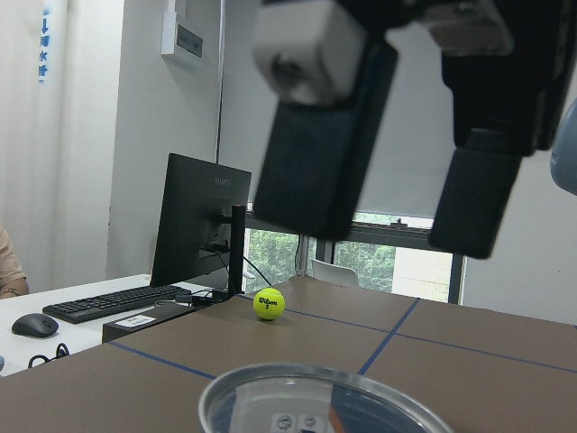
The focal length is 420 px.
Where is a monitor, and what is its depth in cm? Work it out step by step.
Pixel: (201, 225)
Opposite edges: (197, 276), (213, 163)
Apparent size = sqrt((213 - 197)**2 + (276 - 163)**2) = 114 px
Physical size ~ 31.2 cm
Depth = focal length * physical size / apparent size = 420 * 31.2 / 114 = 114.9 cm
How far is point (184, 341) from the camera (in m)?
0.740
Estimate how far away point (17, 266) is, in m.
1.633
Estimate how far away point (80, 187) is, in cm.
230.5
